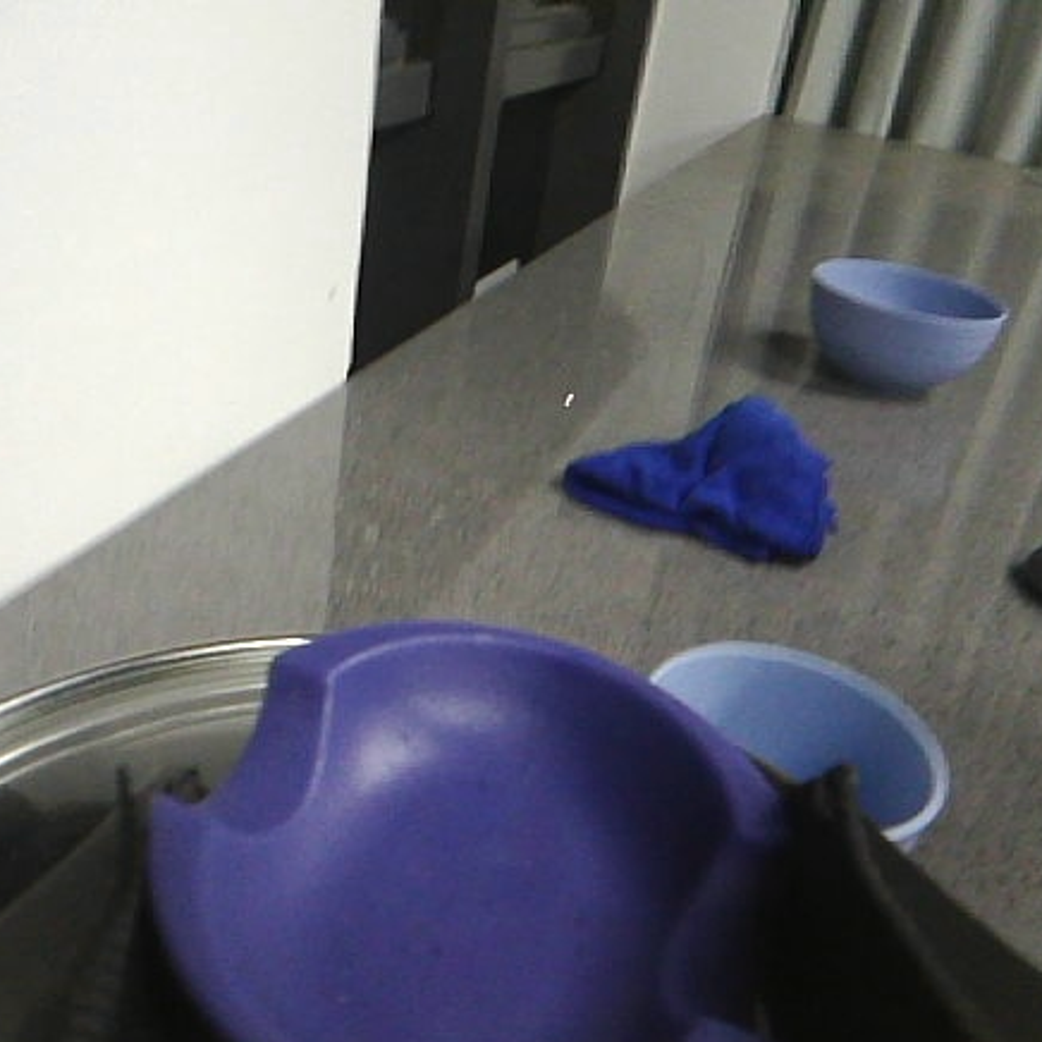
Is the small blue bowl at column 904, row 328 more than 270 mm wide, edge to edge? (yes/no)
no
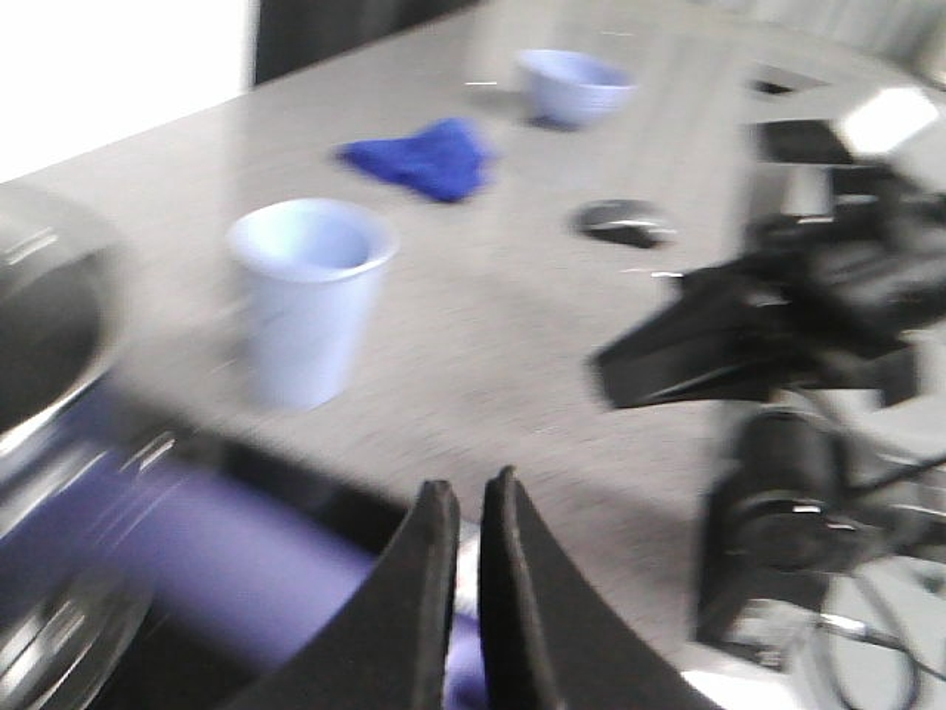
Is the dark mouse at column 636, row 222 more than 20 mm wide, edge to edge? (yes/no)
yes
